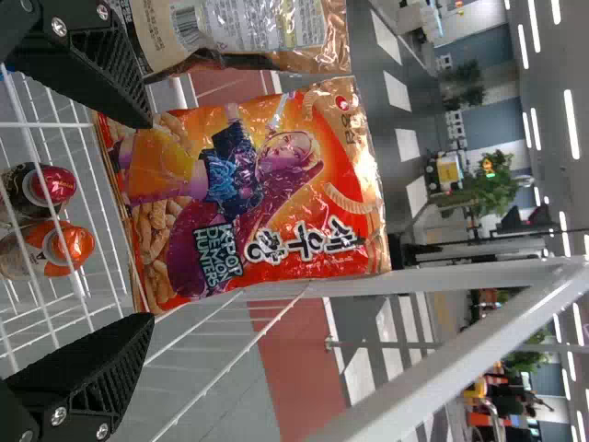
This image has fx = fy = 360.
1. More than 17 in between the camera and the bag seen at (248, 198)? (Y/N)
N.
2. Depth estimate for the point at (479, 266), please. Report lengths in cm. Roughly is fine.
28 cm.
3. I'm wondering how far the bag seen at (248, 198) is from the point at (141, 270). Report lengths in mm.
106 mm.
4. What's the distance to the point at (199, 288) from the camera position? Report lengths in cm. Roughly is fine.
29 cm.
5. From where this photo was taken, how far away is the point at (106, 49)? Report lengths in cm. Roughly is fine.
12 cm.
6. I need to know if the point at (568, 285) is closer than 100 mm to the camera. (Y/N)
N.
